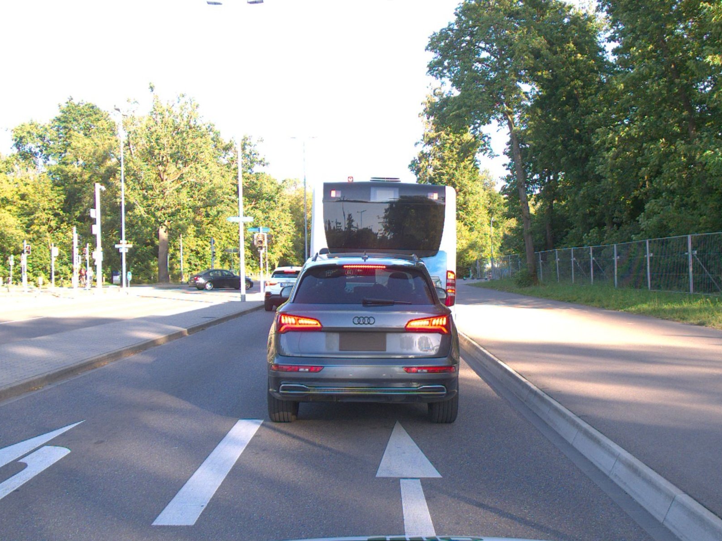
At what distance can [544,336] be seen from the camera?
1369 cm

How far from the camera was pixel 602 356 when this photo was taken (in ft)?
34.9

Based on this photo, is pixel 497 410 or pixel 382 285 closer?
pixel 382 285

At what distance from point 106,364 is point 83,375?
1201mm

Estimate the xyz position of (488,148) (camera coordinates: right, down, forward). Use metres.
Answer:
(7.67, -7.02, 43.67)

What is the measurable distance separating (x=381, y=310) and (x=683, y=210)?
22.9 m

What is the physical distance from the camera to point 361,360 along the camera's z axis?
21.5ft

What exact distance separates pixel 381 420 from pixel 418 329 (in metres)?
0.95

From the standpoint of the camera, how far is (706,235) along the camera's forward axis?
24690mm

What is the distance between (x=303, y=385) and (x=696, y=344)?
7.82 meters

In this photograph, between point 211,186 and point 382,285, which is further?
point 211,186

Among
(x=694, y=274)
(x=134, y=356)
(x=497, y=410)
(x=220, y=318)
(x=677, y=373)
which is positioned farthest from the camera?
(x=694, y=274)

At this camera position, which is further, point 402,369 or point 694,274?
point 694,274

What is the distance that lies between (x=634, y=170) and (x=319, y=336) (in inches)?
1214

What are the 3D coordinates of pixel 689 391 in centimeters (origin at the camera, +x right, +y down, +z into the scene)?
(347, 122, 757)

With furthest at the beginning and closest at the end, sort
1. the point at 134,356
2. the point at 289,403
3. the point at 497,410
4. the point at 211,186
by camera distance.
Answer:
the point at 211,186
the point at 134,356
the point at 497,410
the point at 289,403

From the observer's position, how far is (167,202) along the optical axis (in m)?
67.4

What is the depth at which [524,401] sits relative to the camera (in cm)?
834

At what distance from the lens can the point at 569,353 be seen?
36.5ft

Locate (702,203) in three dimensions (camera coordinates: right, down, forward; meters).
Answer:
(11.19, -2.09, 23.46)

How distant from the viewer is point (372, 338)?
6543mm

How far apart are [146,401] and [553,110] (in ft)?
127

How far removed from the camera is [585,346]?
11.9 m
